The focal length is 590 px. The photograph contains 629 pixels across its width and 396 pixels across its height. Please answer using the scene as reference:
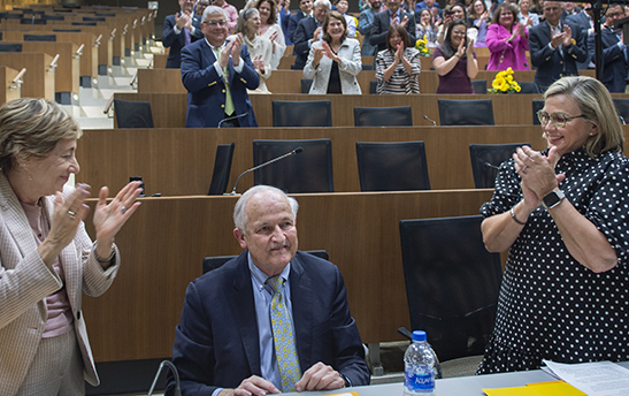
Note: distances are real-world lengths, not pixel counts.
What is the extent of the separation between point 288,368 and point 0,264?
663 mm

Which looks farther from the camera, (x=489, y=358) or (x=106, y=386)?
(x=106, y=386)

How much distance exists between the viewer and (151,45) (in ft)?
37.8

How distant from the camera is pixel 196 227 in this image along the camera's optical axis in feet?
6.78

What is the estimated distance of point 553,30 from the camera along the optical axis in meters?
4.99

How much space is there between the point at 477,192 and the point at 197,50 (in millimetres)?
2037

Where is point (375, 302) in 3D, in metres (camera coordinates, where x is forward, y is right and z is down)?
(2.15, 0.22, 0.38)

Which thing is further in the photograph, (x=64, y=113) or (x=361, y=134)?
(x=361, y=134)

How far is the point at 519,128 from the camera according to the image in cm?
333

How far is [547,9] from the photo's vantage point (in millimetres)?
4608

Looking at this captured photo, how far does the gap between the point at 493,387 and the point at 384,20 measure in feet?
16.2

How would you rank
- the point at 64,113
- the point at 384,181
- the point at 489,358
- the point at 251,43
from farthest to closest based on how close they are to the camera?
the point at 251,43
the point at 384,181
the point at 489,358
the point at 64,113

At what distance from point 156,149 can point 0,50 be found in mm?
3768

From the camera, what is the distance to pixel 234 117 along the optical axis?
3.27m

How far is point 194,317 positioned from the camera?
1376 millimetres

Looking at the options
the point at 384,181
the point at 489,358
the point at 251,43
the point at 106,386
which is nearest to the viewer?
the point at 489,358

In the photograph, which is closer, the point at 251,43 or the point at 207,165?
the point at 207,165

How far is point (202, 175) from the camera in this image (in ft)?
10.2

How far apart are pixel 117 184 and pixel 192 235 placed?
112cm

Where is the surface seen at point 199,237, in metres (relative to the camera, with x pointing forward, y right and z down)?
(2.07, -0.41, 0.14)

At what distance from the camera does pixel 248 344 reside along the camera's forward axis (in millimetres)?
1362

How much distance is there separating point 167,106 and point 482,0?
23.6 feet

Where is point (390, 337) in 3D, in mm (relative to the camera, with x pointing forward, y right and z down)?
(2154, 279, 513)
